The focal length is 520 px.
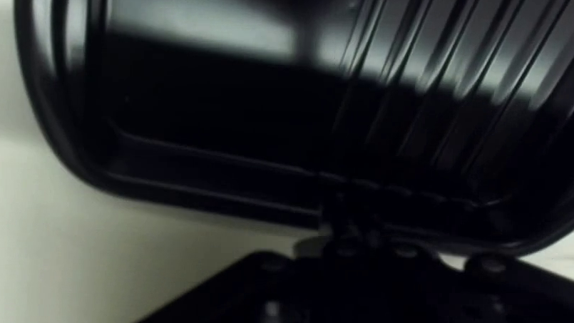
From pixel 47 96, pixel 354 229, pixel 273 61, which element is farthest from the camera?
pixel 273 61

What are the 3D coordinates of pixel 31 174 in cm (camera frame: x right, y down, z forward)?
(-12.7, 0.6, 25.1)

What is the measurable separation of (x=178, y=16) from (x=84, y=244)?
0.143m

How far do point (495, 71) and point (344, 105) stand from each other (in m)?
0.065

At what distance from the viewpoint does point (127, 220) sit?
10.73 inches

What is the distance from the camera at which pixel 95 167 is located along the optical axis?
0.219 metres

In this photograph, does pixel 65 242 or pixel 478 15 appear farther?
pixel 65 242

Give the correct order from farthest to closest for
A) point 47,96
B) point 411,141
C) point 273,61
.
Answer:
point 411,141, point 273,61, point 47,96

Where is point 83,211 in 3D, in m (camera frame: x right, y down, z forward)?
(-0.107, 0.026, 0.267)

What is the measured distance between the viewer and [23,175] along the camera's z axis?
0.823 feet

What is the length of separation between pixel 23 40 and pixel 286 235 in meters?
0.161

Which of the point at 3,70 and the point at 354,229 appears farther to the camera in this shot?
the point at 3,70

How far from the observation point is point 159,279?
0.300 metres

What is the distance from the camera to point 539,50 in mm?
229

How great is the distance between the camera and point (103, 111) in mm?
229

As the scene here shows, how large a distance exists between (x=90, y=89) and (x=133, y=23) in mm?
34

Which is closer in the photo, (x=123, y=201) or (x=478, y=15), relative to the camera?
(x=478, y=15)

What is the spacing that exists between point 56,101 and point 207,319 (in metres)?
0.143

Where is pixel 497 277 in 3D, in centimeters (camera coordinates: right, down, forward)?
(4.6, 2.6, 12.0)

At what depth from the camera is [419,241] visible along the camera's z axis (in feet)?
0.825

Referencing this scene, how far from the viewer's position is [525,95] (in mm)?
241

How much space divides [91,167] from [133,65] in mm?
47

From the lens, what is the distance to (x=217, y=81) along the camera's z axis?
228mm
